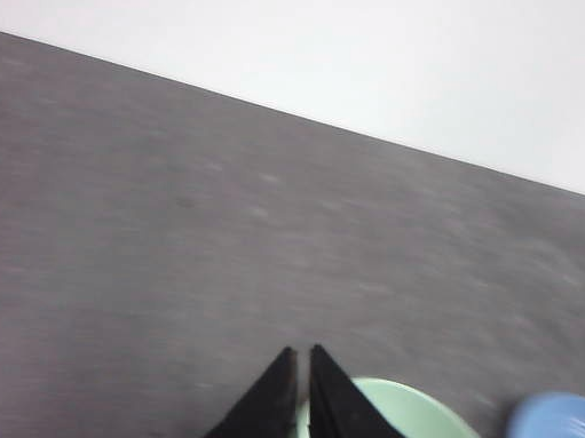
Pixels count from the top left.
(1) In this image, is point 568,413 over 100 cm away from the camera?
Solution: Nope.
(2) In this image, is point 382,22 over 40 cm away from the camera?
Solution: Yep.
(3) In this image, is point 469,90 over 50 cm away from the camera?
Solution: Yep.
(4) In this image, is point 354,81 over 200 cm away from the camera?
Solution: Nope.
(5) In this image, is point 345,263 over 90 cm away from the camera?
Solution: Nope.
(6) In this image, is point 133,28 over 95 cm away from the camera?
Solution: Nope.
